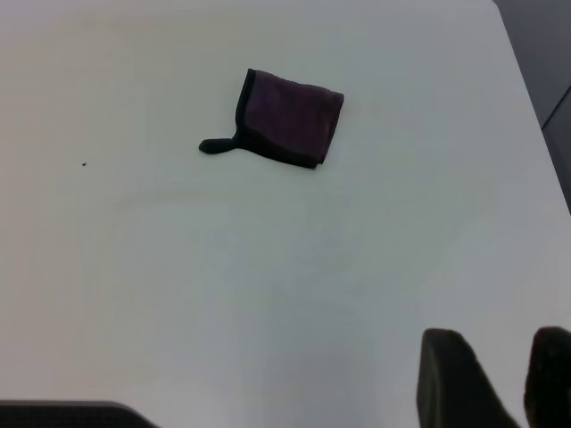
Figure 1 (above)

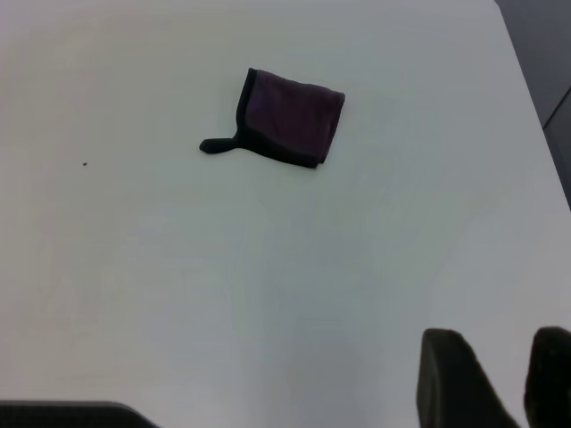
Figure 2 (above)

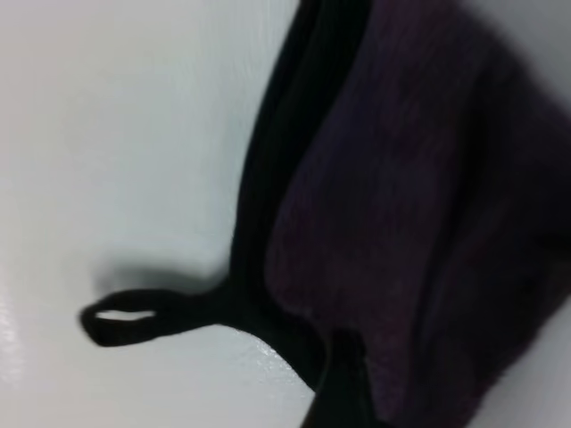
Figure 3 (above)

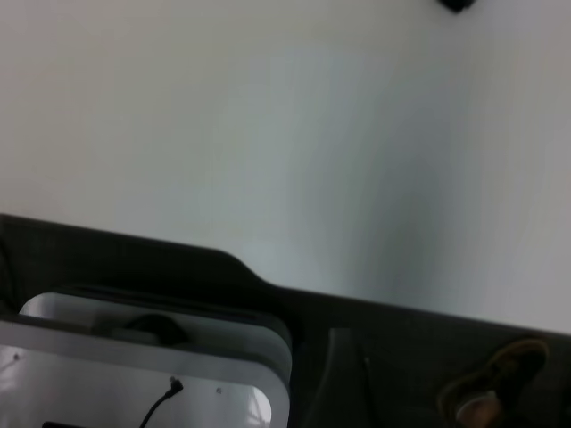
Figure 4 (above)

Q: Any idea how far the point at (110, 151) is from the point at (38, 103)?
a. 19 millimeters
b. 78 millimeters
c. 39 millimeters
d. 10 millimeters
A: b.
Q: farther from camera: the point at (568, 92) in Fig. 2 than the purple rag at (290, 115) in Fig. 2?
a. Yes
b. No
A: a.
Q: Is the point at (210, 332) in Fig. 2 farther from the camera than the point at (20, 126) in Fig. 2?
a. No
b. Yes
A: a.
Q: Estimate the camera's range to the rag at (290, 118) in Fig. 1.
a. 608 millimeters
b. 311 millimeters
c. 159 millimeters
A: a.
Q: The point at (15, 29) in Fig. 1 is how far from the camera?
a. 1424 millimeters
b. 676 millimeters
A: b.
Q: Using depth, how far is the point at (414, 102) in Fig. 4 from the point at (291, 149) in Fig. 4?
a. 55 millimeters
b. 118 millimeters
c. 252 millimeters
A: b.
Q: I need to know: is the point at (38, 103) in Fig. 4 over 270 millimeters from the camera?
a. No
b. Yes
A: b.
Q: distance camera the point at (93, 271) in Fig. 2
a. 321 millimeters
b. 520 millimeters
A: b.
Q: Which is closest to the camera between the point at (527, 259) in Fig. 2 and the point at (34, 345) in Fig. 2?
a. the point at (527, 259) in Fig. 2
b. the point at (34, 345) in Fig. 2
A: b.
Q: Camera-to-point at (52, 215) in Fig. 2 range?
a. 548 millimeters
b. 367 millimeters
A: a.
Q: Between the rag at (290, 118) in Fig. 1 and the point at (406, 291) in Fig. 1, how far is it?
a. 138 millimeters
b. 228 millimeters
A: b.
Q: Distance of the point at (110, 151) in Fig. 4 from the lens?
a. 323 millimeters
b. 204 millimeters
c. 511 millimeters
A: c.
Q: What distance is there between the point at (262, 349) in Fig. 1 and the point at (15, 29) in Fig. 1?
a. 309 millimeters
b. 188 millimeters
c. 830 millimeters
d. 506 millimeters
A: d.
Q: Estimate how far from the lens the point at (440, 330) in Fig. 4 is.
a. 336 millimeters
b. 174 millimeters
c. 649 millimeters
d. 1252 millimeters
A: c.
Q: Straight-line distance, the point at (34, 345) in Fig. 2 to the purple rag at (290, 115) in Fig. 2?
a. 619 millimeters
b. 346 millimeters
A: b.
